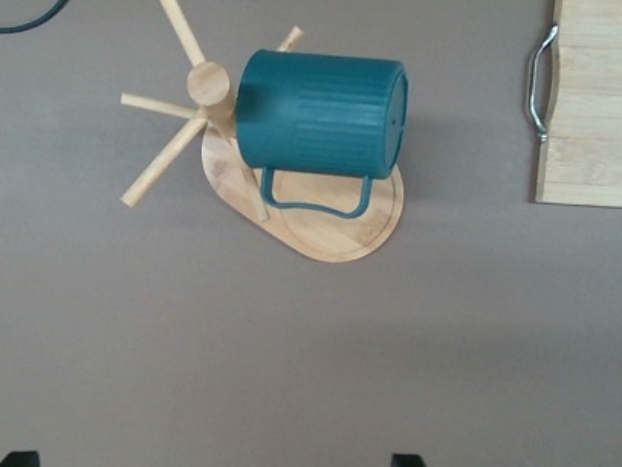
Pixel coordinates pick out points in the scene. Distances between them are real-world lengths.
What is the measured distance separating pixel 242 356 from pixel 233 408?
0.195ft

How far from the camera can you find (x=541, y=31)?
0.64 metres

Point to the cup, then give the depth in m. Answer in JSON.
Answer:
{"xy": [324, 116], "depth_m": 0.371}

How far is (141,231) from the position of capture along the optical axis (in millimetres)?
620

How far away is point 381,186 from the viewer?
2.047 feet

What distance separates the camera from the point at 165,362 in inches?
24.72

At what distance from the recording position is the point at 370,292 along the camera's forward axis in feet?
2.10

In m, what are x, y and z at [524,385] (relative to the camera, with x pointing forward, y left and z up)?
(0.655, -0.230, -0.165)

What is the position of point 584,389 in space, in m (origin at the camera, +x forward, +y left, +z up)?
(0.659, -0.294, -0.170)

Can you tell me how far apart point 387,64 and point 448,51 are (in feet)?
0.92

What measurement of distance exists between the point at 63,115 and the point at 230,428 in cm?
38.2

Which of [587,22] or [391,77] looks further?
[587,22]

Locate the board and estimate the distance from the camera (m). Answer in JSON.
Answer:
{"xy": [613, 93], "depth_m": 0.628}

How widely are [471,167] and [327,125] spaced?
309 millimetres

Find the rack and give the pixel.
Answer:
[347, 228]

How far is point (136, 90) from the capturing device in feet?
2.01

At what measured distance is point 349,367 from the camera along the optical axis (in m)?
0.64

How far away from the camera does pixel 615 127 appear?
63.0 centimetres

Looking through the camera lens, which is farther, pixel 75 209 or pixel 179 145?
pixel 75 209
